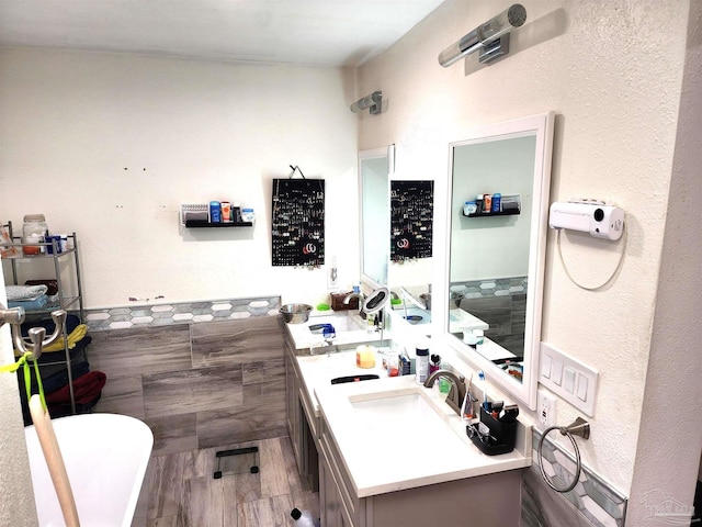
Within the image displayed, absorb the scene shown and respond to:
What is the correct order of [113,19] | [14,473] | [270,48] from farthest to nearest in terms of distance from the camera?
[270,48], [113,19], [14,473]

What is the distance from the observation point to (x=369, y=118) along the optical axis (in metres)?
2.99

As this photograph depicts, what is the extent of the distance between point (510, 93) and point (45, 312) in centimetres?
275

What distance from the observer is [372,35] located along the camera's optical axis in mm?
2451

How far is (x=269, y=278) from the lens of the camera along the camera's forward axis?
3.20 meters

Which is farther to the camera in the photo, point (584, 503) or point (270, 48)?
point (270, 48)

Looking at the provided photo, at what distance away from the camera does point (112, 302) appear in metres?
2.96

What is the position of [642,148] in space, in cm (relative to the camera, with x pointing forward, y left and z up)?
(110, -70, 28)

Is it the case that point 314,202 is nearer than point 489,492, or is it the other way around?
point 489,492

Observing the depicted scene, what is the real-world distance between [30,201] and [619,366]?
310cm

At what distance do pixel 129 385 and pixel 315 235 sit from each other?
1.59m

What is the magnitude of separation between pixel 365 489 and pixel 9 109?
284cm

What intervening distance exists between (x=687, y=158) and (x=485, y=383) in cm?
105

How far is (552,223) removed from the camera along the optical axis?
137cm

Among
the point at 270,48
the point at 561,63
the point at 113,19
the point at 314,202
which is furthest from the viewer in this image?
the point at 314,202

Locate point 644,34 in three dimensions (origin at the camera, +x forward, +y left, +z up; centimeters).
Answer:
(108, -69, 54)

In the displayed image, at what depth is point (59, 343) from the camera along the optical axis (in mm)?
2633

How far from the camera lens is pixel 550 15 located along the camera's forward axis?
4.49ft

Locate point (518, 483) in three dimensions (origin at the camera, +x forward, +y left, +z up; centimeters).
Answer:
(162, -59, -78)

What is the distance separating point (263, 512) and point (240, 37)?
2.65 m

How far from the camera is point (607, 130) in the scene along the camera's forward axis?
1193mm

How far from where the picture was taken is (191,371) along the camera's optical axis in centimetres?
314

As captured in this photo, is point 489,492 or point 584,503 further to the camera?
point 489,492
